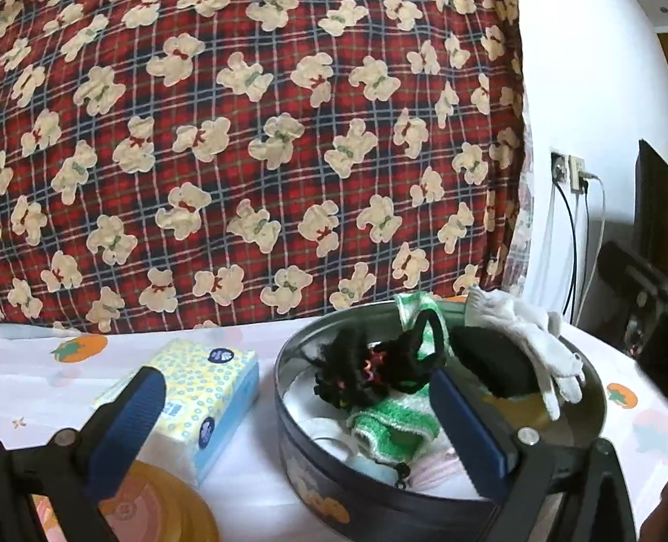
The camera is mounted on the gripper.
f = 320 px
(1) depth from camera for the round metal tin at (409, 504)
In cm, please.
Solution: around 11.0 centimetres
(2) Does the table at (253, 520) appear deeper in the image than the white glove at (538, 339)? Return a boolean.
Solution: false
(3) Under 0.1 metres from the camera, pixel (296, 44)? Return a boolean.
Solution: false
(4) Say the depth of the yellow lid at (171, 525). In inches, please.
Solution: around 3.7 inches
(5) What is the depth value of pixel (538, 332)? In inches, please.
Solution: around 8.1 inches
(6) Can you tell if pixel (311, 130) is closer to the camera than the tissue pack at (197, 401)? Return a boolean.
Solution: false
